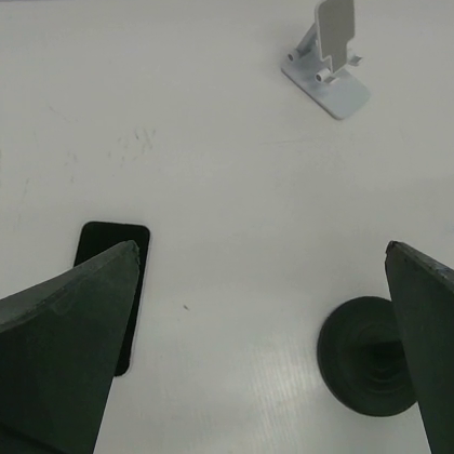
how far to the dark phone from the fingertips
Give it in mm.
321 mm
